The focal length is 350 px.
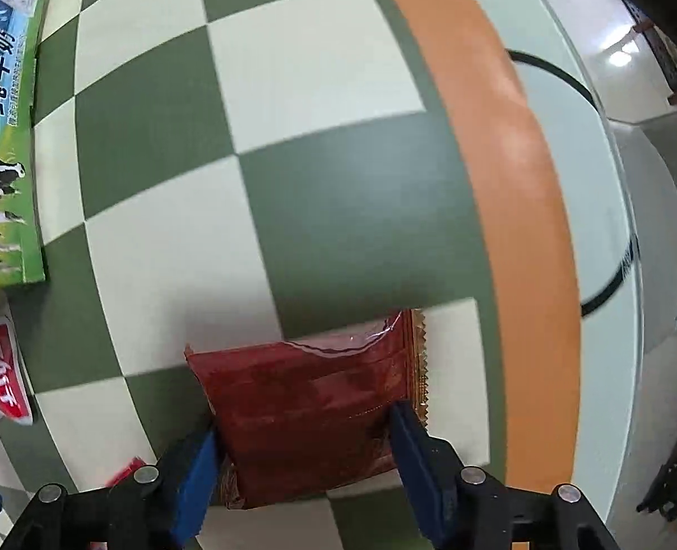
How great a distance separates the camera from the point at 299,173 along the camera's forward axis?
0.128m

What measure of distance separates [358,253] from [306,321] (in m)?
0.033

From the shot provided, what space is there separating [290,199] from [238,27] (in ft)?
0.296

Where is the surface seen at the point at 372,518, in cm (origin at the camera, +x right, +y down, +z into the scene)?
(2.0, 12.0, 14.2)

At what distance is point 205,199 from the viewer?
0.422 ft

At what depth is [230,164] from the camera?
0.128 meters

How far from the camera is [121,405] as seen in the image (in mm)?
134

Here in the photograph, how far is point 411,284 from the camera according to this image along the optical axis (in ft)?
0.434

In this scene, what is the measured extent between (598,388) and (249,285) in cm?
18.8

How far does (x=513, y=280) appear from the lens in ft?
0.450

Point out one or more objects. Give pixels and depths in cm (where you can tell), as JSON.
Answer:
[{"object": "green-and-cream checkered counter", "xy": [339, 190], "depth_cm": 12.9}, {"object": "dark red snack packet", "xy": [305, 402]}]

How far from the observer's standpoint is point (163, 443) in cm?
13.5

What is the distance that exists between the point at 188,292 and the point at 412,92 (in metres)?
0.125

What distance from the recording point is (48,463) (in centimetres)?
13.9

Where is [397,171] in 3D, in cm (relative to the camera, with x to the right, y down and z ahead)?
(2.3, -4.1, 13.1)
